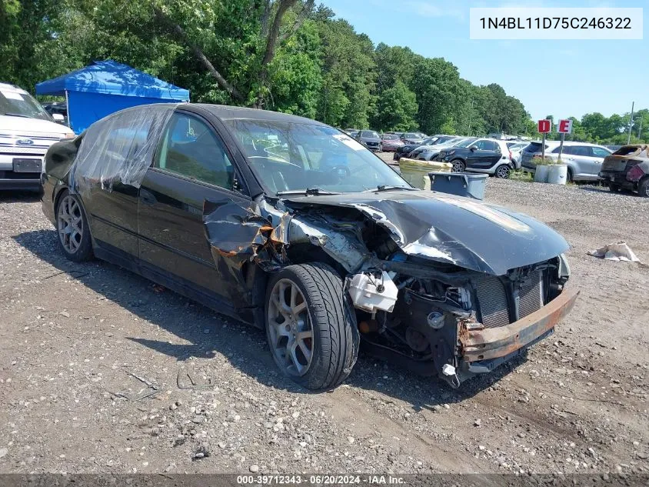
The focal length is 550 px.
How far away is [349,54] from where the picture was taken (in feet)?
180

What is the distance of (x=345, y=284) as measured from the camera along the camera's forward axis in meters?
3.39

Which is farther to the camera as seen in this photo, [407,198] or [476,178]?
[476,178]

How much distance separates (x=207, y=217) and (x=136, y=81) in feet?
47.8

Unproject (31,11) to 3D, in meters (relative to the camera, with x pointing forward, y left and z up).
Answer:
(19.04, 10.14, 8.04)

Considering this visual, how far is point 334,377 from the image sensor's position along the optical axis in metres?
3.36

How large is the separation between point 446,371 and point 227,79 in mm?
20283

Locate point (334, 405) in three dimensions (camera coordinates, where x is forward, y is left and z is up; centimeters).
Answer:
(336, -6, -99)

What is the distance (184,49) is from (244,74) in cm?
306

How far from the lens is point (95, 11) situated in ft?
62.5

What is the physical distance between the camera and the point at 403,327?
3.53 m

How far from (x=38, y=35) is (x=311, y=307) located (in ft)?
67.0

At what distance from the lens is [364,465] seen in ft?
9.26

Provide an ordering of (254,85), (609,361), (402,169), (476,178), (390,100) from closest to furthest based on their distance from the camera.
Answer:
(609,361) → (476,178) → (402,169) → (254,85) → (390,100)

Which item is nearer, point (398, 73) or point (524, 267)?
point (524, 267)

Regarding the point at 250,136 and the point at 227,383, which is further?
the point at 250,136

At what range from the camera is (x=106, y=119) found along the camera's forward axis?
5783 millimetres

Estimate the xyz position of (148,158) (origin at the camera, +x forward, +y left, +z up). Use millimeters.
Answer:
(4743, 1523, 730)

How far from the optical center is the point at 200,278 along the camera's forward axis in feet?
13.6

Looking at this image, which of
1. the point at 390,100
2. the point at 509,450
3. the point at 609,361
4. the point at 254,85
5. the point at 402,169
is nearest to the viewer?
the point at 509,450

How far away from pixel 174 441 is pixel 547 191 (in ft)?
50.4

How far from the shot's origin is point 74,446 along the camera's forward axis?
2874 millimetres

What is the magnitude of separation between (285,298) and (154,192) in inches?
62.3
